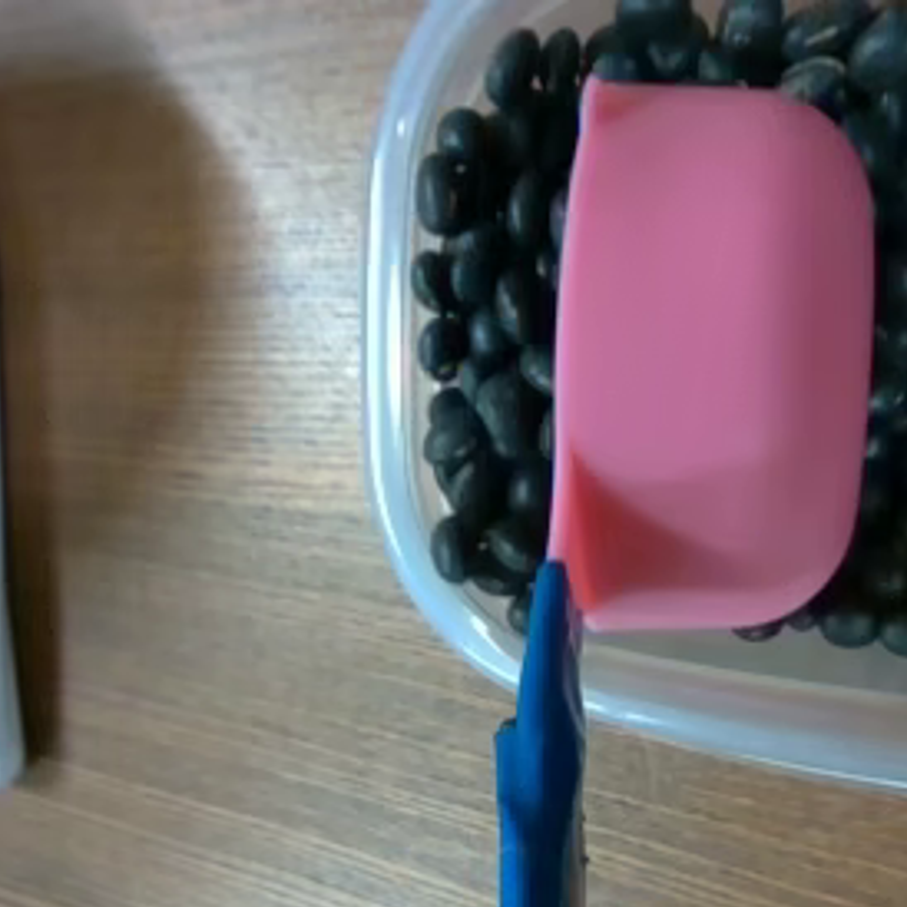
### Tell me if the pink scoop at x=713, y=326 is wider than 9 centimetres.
no

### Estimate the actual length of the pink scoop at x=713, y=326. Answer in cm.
6.5 centimetres

